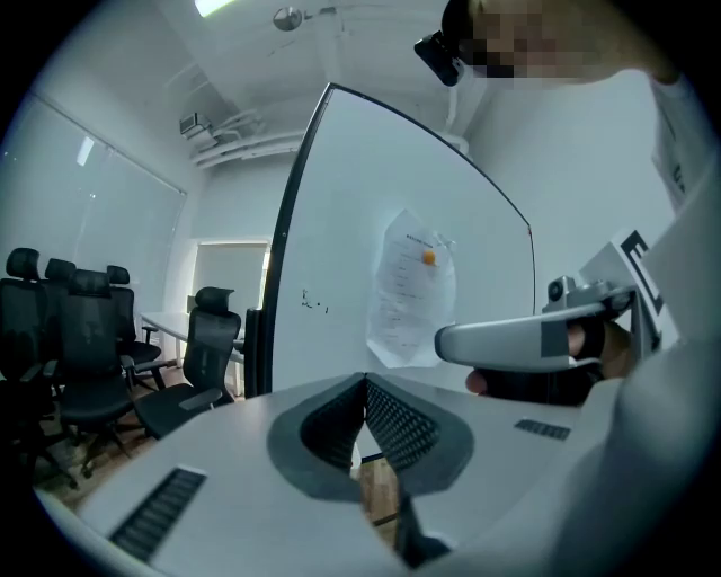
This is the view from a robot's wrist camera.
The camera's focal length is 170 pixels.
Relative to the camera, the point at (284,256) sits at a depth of 237 mm.
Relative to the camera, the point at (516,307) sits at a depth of 557 mm.
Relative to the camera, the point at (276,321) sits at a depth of 230 mm.
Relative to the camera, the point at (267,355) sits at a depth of 221 mm.
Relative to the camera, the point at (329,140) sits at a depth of 268 mm.
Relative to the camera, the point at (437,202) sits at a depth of 371 mm.
